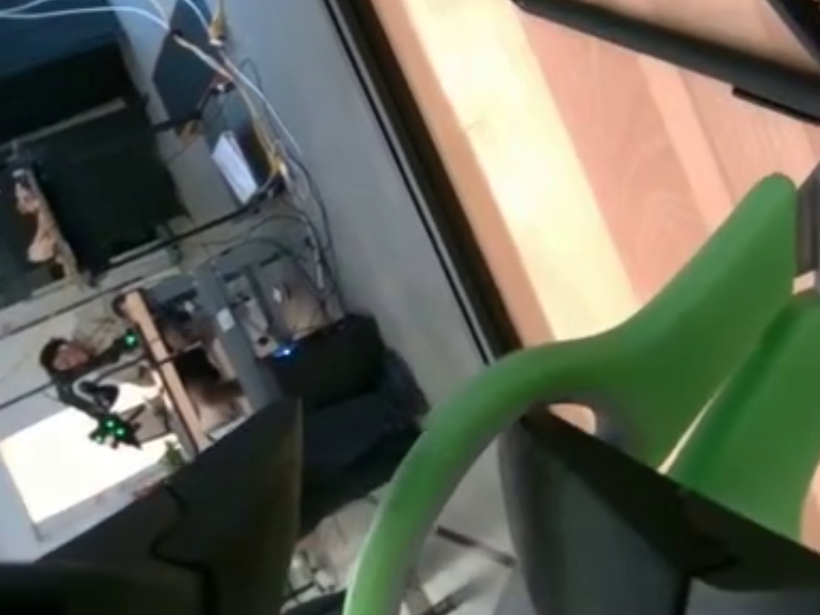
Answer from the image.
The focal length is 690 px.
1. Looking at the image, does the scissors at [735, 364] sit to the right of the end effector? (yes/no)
yes
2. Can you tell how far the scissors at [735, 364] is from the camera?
9.0 cm
